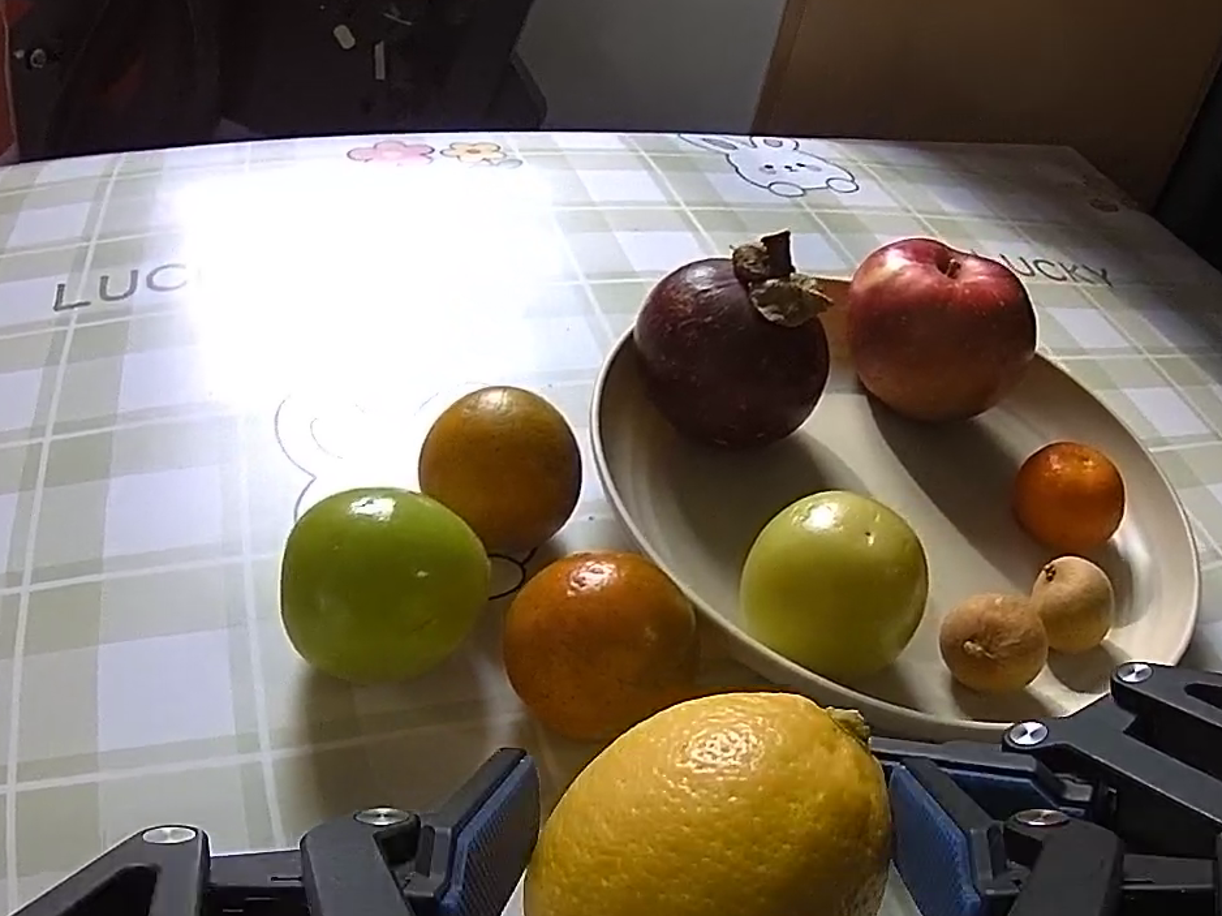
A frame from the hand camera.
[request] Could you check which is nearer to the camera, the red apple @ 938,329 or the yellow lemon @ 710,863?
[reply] the yellow lemon
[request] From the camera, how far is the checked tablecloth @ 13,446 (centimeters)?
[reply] approx. 24.4 centimeters
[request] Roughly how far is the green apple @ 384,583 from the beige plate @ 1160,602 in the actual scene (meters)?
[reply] approx. 0.225 meters
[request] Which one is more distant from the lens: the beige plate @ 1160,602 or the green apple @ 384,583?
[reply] the beige plate
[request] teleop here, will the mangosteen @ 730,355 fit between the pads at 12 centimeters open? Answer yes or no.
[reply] yes
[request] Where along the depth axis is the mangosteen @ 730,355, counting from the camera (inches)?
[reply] approx. 10.6 inches
